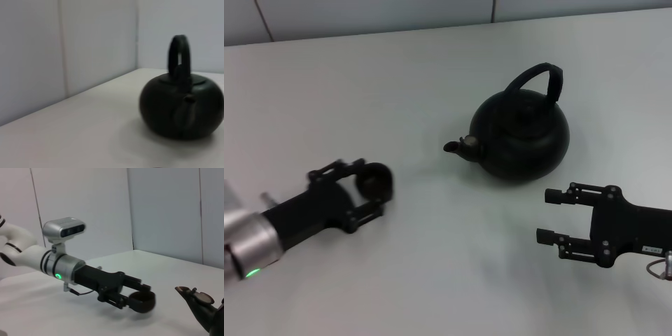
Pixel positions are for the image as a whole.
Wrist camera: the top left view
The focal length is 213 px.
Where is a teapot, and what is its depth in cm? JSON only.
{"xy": [182, 105], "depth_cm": 26.1}
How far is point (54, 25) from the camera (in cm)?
49.3
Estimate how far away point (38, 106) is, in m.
0.485
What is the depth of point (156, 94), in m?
0.319
